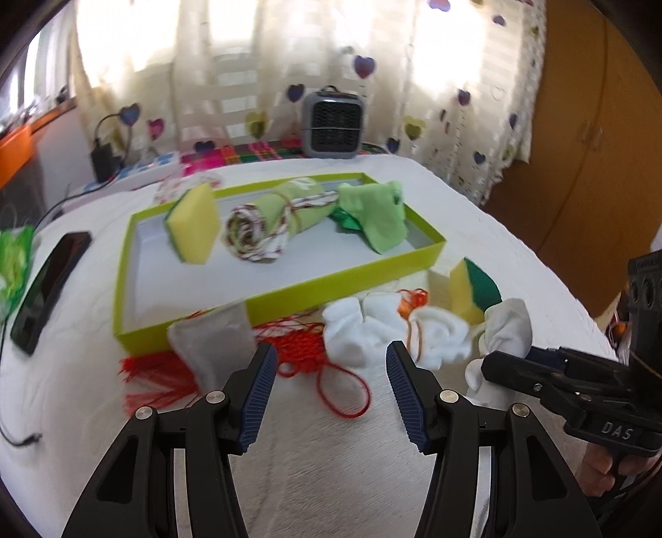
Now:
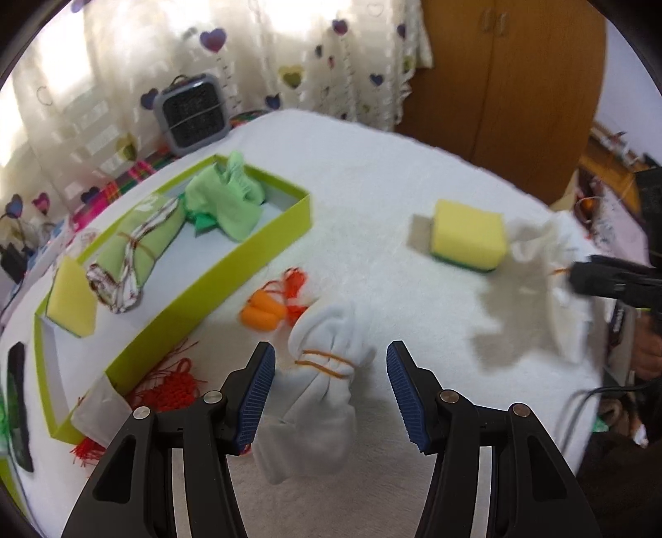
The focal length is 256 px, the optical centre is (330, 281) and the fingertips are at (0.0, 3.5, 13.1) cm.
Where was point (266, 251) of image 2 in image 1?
[398, 269]
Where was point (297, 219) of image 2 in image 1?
[427, 256]
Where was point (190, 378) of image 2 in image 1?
[321, 339]
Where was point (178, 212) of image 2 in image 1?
[333, 205]
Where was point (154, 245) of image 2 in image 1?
[304, 220]
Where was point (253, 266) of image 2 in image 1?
[386, 277]
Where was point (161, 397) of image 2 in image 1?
[287, 346]
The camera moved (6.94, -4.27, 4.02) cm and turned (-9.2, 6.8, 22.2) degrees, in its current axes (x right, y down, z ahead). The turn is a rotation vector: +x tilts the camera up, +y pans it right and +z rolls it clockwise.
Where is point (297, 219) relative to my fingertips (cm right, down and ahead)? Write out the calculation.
Same point in image 1: (427, 256)
Lens distortion: too large to triangulate
Estimated depth ≈ 18.3 cm
Right of the camera ≈ -2.4 cm
Down from the camera ≈ -4.6 cm
Offset = (right, down, depth) − fingertips = (-2.4, -4.6, 18.3) − (0.0, 3.5, 13.1) = (-2.4, -8.1, 5.2) cm
Would the fingertips close on that exact spot? no
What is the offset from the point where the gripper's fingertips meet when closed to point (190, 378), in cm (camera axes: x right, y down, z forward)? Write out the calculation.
Same point in image 1: (321, 339)
Lens distortion: too large to triangulate
Estimated depth ≈ 13.0 cm
Right of the camera ≈ -8.5 cm
Down from the camera ≈ 5.9 cm
Offset = (right, down, depth) − fingertips = (-8.5, 5.9, 13.0) − (0.0, 3.5, 13.1) = (-8.5, 2.4, -0.1) cm
Would the fingertips close on that exact spot? no
